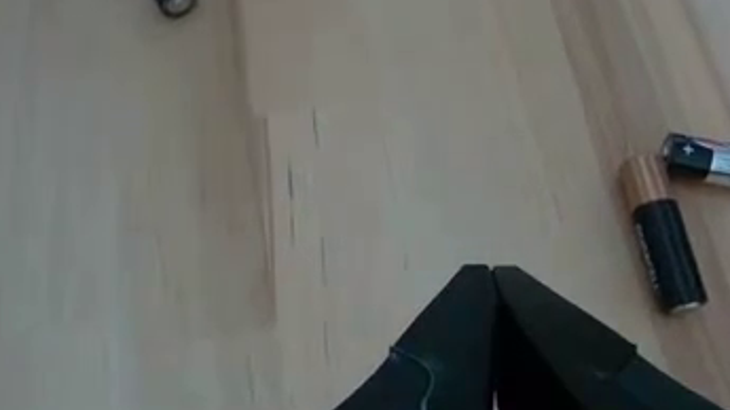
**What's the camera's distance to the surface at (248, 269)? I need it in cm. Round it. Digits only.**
21

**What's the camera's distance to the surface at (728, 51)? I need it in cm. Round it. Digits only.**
23

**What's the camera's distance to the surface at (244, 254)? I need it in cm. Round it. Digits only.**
21

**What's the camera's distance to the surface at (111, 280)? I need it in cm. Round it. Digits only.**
21

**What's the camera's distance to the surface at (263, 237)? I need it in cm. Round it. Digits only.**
22

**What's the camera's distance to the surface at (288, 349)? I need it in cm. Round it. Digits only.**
20

